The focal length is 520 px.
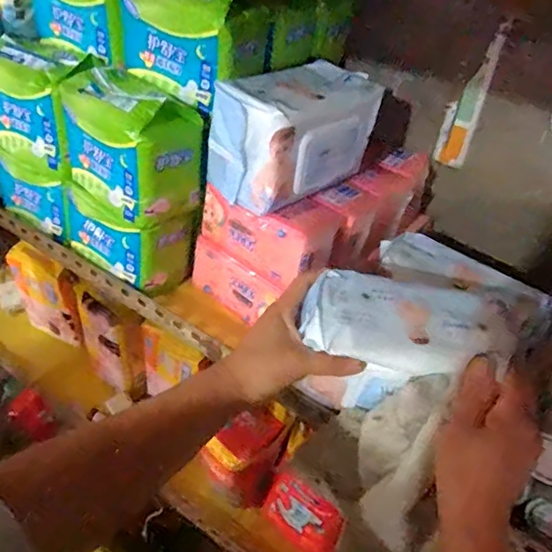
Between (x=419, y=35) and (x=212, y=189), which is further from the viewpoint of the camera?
(x=419, y=35)

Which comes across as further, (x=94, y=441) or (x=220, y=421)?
(x=220, y=421)

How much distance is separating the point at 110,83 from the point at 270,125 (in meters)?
0.19

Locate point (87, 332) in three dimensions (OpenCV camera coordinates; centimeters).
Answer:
(-31.7, 9.6, 86.9)

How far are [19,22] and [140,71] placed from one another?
199 mm

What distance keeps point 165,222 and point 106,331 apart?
15.34 inches

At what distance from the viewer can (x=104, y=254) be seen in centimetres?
55.0

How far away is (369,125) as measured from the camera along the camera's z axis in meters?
0.52

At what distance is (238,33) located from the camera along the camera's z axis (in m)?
0.45

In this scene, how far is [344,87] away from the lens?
50.4 centimetres

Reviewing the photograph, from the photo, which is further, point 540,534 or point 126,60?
point 126,60

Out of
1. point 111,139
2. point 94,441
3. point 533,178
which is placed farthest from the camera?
point 533,178

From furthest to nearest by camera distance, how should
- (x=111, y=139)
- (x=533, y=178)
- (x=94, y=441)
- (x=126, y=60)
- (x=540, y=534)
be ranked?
(x=533, y=178) → (x=126, y=60) → (x=111, y=139) → (x=540, y=534) → (x=94, y=441)

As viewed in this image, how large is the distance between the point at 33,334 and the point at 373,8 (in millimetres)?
878

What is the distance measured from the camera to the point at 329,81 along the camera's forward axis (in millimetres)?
513

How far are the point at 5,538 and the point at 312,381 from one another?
23.8cm

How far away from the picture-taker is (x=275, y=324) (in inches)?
16.31

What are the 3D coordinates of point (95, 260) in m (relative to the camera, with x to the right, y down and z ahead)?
(-0.197, -0.017, 0.564)

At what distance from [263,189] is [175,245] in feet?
0.44

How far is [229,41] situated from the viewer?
0.45m

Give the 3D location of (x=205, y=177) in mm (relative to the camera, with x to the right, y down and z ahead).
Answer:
(-69, -97, 508)

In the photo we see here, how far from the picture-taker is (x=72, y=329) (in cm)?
97.3

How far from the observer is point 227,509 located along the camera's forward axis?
80.8 centimetres
